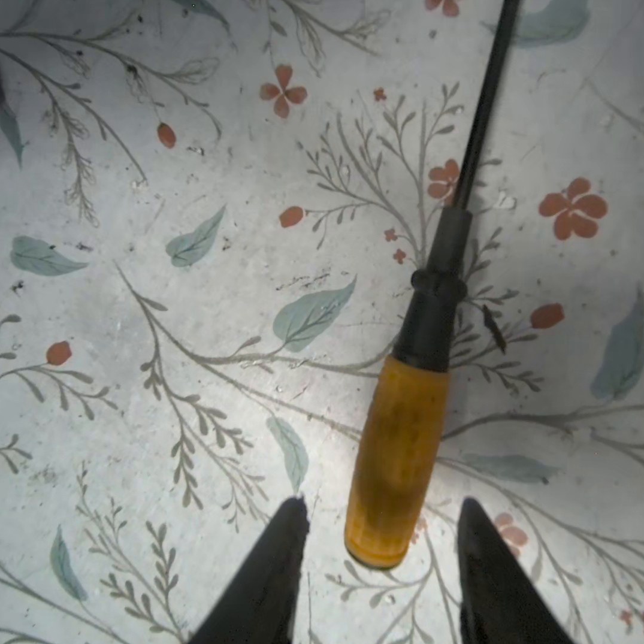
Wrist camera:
[request] L/R offset to the screwdriver at [408, 407] from the tips? Use a full sentence.
[reply] Centering the tool tip on the screwdriver at [408, 407] calls for a sideways translation of 0.3 inches to the right.
[request] distance from camera to the screwdriver at [408, 407]? Use a full sentence.
[reply] The distance from the camera to the screwdriver at [408, 407] comes out to 4.3 inches.
